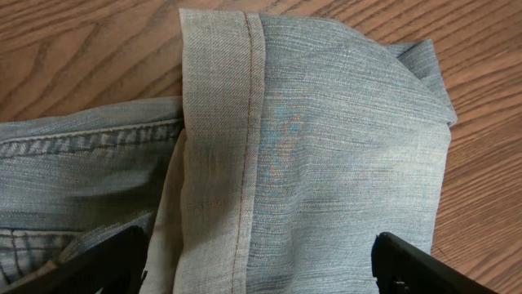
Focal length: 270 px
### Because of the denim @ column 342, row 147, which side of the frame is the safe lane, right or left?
Left

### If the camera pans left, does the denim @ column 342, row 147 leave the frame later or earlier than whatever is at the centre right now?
Earlier

